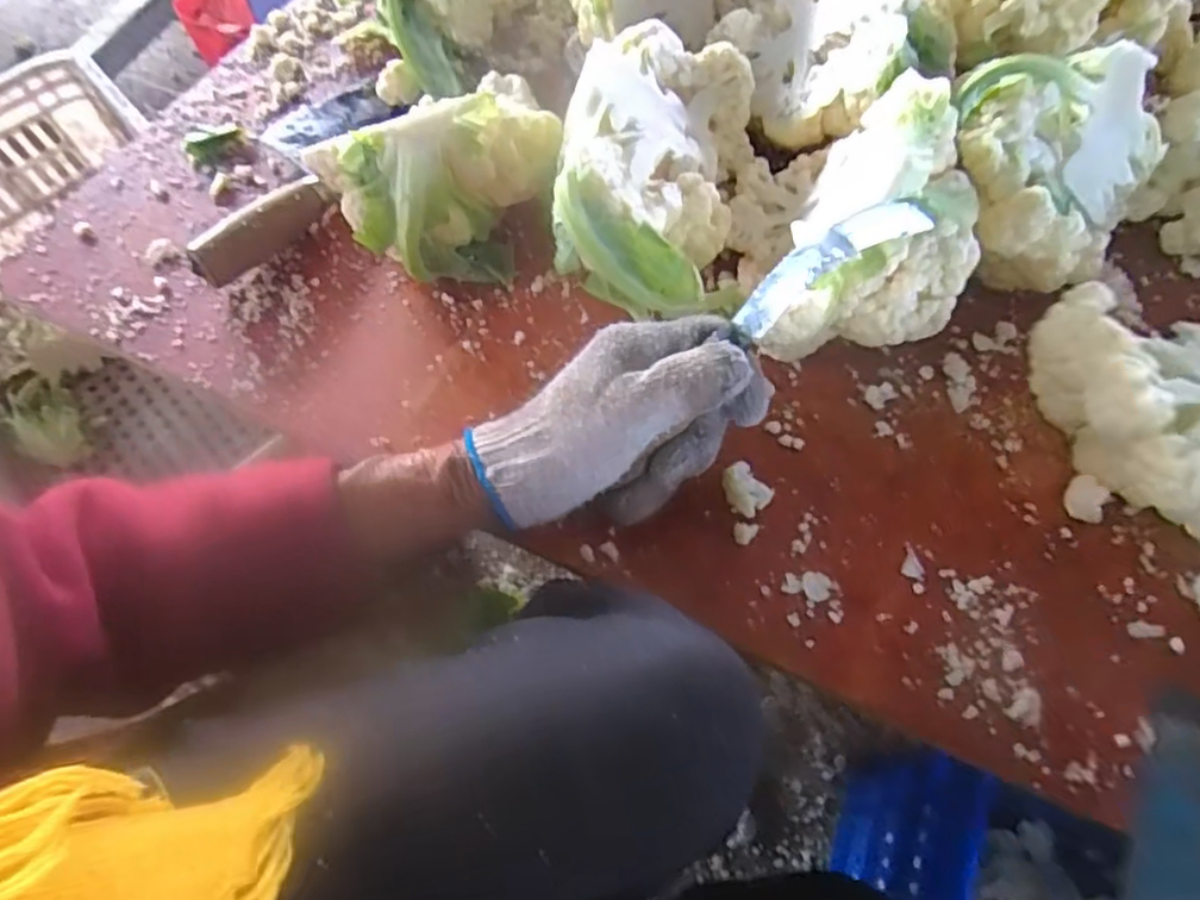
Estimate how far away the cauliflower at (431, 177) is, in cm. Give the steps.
Edge pixels: (301, 154), (559, 154)
True size ≈ 14.8 cm
Apparent size = 559 − 301 = 258 px
Focal length ≈ 760 px
Depth = focal length × true size ÷ apparent size = 760 × 14.8 ÷ 258 = 43.6 cm
